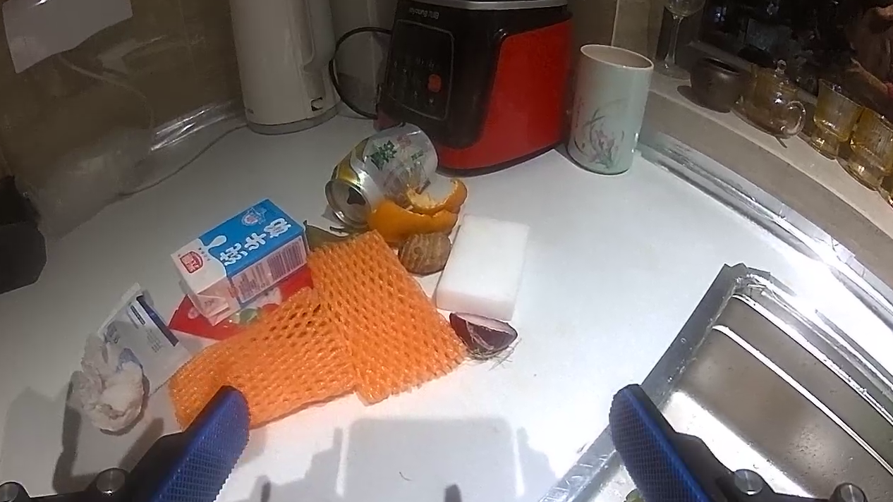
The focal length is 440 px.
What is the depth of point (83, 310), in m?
0.339
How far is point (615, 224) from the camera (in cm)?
41.2
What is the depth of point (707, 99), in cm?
42.8
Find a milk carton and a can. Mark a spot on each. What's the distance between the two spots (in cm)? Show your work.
Milk carton: at (254, 250), depth ~ 33.2 cm
Can: at (396, 161), depth ~ 40.6 cm
Offset in the image plane ~ 14.0 cm
Depth offset = 40.6 - 33.2 = 7.4 cm
Straight-line distance = sqrt(offset in the image plane**2 + depth offset**2) = sqrt(14.0**2 + 7.4**2) = 15.8 cm
